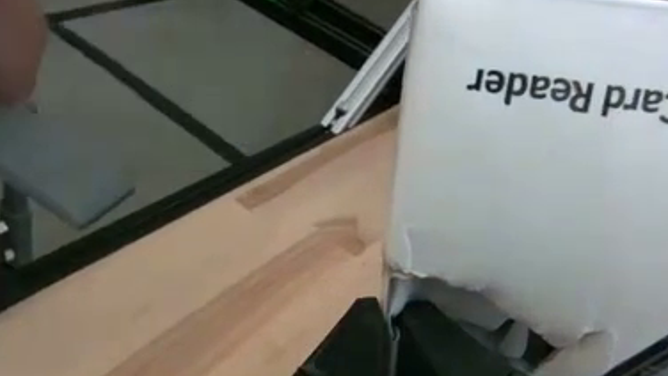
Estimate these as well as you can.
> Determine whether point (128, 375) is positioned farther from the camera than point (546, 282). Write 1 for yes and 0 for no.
1
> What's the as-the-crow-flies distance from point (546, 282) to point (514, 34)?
43 mm
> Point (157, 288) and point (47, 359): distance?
69 mm
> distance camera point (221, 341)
313 mm
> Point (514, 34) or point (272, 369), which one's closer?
point (514, 34)
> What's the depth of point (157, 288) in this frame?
330 mm
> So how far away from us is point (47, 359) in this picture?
282 mm
